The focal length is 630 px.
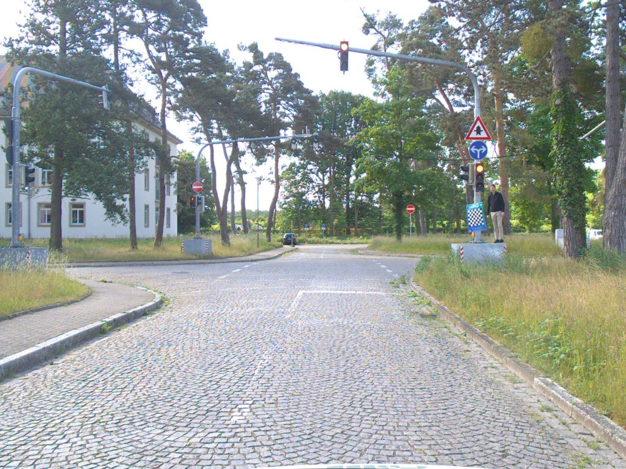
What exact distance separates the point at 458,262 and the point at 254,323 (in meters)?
8.96

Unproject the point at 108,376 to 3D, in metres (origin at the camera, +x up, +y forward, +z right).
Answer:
(-1.51, 7.17, -2.27)

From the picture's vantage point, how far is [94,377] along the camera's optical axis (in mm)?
7203

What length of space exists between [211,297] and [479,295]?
722 cm

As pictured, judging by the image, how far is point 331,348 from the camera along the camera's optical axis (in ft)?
27.7

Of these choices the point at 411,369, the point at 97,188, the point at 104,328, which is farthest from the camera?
the point at 97,188

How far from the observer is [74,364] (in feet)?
27.0

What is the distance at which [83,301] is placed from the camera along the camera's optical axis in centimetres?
1422

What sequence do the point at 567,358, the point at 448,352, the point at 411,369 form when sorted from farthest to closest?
the point at 448,352
the point at 411,369
the point at 567,358

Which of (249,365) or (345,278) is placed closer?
(249,365)

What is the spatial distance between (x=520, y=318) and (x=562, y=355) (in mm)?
2549

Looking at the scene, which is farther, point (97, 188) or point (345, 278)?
point (97, 188)

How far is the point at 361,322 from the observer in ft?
35.5

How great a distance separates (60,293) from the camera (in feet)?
46.4

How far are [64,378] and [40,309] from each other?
206 inches

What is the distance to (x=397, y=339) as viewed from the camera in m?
9.23

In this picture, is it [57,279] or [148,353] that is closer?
[148,353]

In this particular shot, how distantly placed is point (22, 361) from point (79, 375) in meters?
1.11

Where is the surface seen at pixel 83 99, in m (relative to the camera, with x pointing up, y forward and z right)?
(6.51, 32.61, -11.60)

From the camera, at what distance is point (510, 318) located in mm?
9261

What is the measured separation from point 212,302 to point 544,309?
8.34m

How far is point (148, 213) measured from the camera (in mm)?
65314

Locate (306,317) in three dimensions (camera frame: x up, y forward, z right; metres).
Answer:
(-1.43, 11.51, -0.11)
